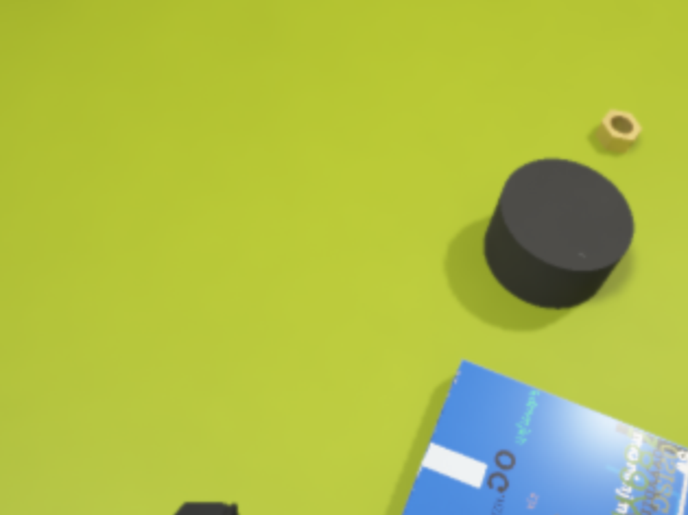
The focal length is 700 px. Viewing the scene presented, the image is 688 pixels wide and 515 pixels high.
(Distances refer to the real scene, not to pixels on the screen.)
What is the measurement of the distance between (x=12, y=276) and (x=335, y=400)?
0.11 meters

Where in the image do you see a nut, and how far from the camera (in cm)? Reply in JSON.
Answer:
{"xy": [617, 132], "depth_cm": 29.8}

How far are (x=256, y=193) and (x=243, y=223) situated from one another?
0.049 ft

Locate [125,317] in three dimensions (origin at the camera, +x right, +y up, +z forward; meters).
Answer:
(-0.070, -0.021, 0.242)

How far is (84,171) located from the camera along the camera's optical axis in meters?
0.28

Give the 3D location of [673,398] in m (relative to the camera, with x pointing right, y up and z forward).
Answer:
(0.120, -0.050, 0.236)

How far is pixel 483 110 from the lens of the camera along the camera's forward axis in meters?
0.31

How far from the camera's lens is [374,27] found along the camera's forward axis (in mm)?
335

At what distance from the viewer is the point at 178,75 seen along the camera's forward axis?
30.7 centimetres

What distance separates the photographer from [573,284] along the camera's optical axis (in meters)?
0.24

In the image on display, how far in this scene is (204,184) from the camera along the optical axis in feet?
0.91

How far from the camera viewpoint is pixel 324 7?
0.34 metres

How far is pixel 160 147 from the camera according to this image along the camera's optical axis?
28.5 centimetres

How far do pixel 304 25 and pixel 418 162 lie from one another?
0.09 m

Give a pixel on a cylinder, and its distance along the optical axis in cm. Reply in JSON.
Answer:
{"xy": [558, 232], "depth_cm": 24.2}
